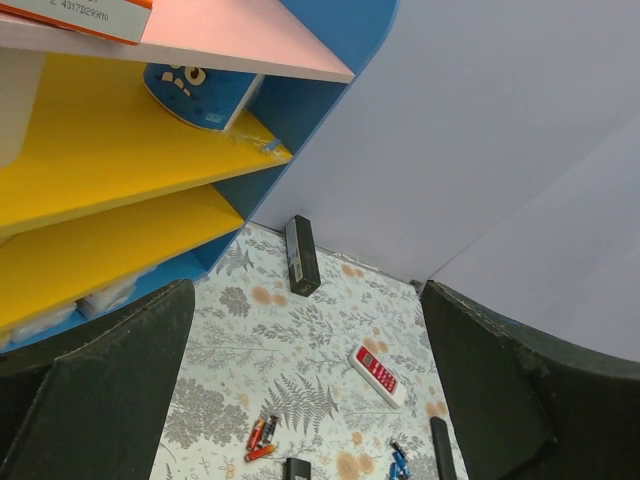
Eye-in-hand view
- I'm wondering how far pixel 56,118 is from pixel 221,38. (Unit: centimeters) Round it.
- Best guess: 15 cm.
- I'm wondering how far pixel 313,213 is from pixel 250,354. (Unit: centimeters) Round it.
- Best guess: 38 cm.
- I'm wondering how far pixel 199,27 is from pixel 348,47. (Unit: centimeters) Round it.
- Best guess: 24 cm.
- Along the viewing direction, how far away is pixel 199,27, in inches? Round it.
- I'd estimate 10 in.
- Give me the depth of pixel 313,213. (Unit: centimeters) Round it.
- The depth is 89 cm.
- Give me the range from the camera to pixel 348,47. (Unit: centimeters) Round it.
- That's 45 cm.
